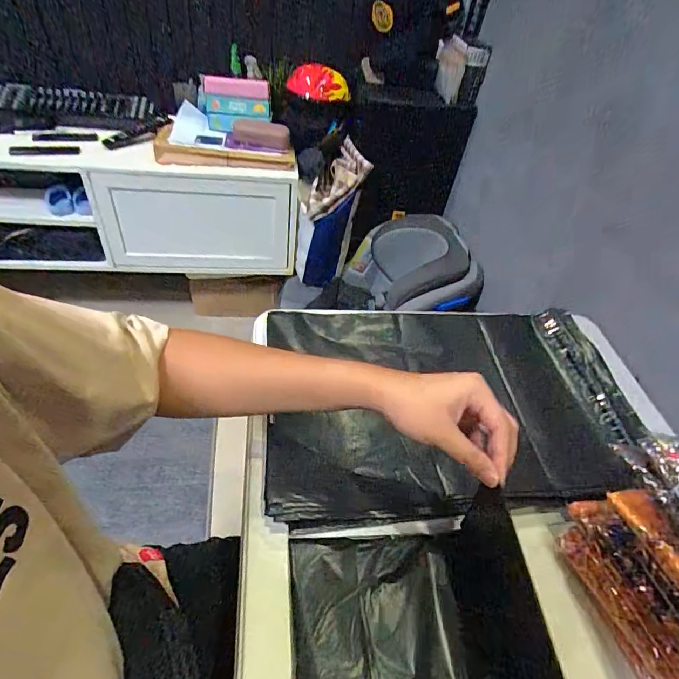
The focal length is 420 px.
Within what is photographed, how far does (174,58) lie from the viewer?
131.5 centimetres

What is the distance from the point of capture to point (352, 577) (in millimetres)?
418

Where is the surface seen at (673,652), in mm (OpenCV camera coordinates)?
(281, 263, 356)

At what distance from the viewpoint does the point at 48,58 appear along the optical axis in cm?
126.7

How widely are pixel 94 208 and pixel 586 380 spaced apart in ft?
4.299

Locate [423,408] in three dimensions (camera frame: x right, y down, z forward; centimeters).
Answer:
(7.6, 6.3, 38.6)

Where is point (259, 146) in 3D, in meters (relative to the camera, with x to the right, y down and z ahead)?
(-0.239, -0.576, 1.265)

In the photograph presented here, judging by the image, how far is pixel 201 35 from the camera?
126.8cm

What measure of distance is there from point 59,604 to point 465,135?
141.1cm

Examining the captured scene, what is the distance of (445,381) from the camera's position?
1.264 feet

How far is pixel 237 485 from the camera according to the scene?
1.190 m

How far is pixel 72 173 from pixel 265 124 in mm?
555

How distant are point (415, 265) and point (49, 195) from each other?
1092 millimetres

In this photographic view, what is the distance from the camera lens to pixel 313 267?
4.729ft

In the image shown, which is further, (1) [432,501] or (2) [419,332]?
(2) [419,332]

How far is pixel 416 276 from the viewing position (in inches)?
51.53

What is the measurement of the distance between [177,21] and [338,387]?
1.395 m

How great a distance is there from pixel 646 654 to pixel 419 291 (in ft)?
2.976

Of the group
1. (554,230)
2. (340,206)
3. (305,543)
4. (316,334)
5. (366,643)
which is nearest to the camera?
(366,643)

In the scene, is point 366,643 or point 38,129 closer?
point 366,643

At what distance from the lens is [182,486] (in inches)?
46.82

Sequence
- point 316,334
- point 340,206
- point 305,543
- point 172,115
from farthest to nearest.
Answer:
point 172,115 > point 340,206 > point 316,334 > point 305,543

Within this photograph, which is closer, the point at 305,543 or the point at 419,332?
the point at 305,543
